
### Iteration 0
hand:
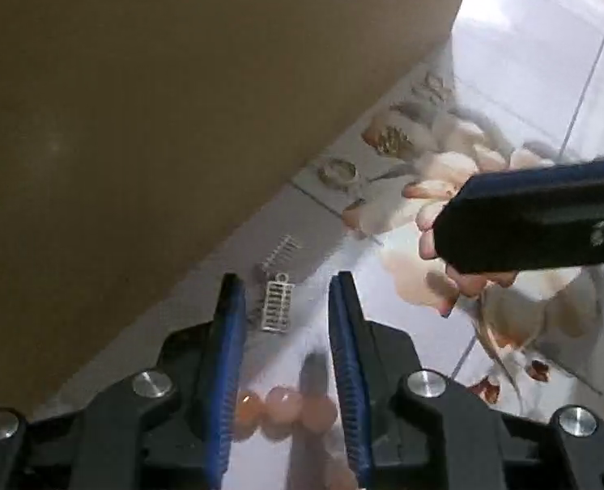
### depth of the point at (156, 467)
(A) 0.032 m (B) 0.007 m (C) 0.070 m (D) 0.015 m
C

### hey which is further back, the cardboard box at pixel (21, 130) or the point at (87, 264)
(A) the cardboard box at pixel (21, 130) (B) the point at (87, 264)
B

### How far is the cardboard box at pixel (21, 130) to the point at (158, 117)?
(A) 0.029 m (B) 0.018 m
A

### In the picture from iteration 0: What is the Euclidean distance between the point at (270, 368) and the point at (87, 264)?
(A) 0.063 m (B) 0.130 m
A


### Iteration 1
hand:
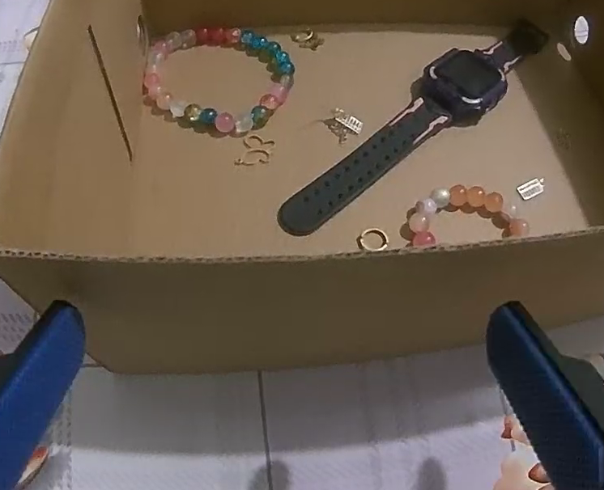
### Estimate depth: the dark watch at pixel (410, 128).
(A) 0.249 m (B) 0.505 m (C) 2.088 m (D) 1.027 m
A

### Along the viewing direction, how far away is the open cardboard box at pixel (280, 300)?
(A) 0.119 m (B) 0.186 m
A


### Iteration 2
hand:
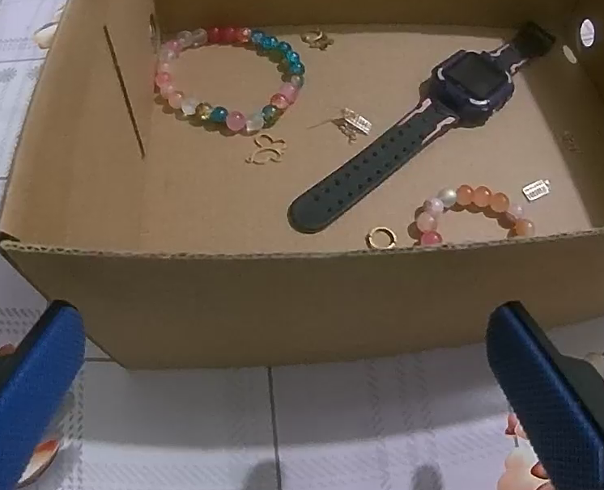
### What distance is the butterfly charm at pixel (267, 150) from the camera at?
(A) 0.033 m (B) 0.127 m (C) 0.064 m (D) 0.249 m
D

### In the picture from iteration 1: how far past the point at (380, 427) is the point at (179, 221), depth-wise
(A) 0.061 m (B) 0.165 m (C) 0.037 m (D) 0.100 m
C

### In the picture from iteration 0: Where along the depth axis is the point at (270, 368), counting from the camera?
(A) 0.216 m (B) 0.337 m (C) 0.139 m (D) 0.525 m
C

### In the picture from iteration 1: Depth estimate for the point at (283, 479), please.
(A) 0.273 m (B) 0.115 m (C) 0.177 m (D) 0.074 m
C

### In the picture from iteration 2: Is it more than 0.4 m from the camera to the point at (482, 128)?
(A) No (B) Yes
A

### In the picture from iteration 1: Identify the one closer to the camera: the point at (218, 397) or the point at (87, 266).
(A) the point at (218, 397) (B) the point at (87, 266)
B

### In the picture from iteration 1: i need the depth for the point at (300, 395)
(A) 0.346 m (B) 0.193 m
B

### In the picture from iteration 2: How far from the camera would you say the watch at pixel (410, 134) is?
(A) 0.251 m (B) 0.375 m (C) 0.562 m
A

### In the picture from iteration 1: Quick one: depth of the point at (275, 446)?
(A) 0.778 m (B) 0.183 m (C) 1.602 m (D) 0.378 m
B

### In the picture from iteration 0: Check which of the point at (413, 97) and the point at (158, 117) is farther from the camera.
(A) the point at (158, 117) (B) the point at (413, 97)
B

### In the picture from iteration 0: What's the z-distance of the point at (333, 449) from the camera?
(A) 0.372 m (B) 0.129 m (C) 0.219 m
B

